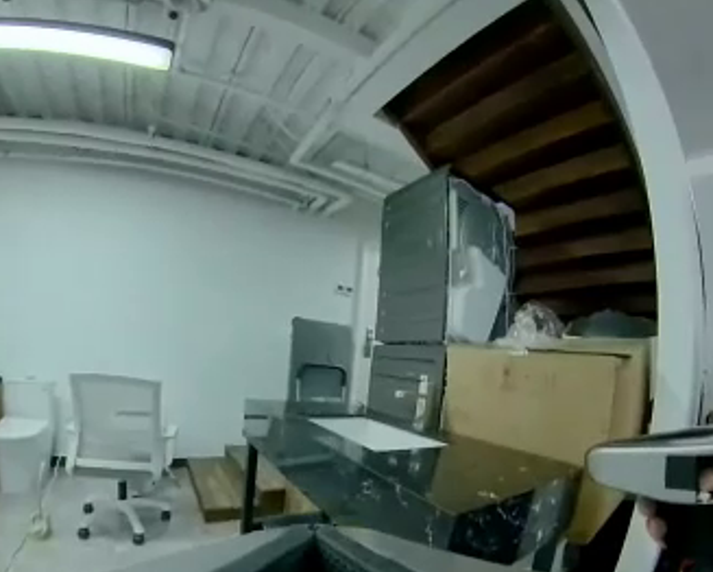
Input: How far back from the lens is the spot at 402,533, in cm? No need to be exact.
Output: 41 cm
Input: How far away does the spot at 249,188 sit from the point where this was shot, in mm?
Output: 2916 mm
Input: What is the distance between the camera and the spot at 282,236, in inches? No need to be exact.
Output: 124 in
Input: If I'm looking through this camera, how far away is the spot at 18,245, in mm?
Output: 1839 mm
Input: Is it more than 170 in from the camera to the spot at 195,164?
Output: no
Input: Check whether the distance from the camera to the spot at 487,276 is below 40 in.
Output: no
